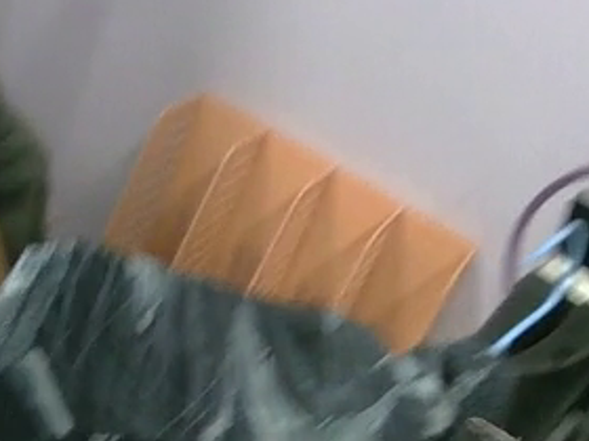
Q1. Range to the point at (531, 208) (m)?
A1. About 0.848 metres from the camera.

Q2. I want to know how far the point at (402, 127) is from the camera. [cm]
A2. I'd estimate 88.0 centimetres.

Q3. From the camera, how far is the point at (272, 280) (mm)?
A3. Roughly 950 millimetres from the viewpoint.

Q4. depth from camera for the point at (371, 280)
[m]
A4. It's 0.924 metres away.

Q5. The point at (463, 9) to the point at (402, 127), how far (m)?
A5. Best guess: 0.120 metres.

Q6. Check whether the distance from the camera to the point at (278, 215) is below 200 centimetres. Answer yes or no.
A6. yes

